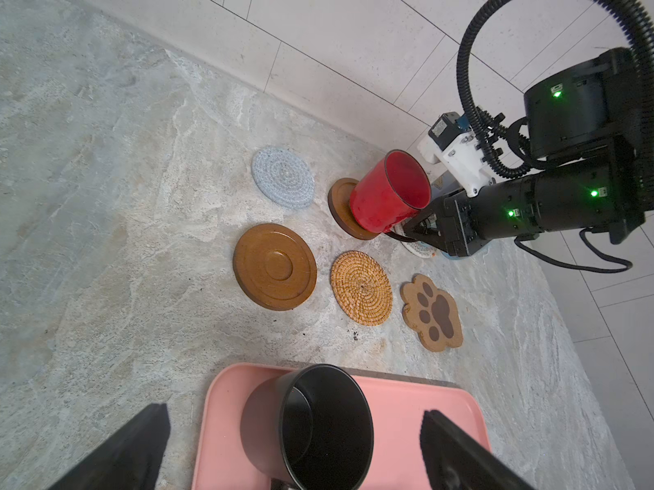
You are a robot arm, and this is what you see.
Prompt: From where this photo was taken, how far away is the red cup at 378,199? In centimetres, please. Tell me briefly.
Response: Maybe 40.5 centimeters.

Prompt: From where this photo was taken, how far away is the spot at 372,442? In centimetres, please. Tell me briefly.
Response: Maybe 21.0 centimeters.

Prompt: From where this photo was taken, how far away is the spot at 439,58? In centimetres, please. Tell me briefly.
Response: Maybe 51.7 centimeters.

Prompt: From where this photo was taken, how far away is the spot at 414,29? In centimetres, please. Tell me briefly.
Response: Maybe 47.9 centimeters.

Prompt: From where this photo was taken, how far away is the spot at 327,446? In centimetres, please. Tell me briefly.
Response: Maybe 24.7 centimeters.

Prompt: From where this photo was taken, how far away is the spot at 76,244? In centimetres, please. Tell me briefly.
Response: Maybe 24.3 centimeters.

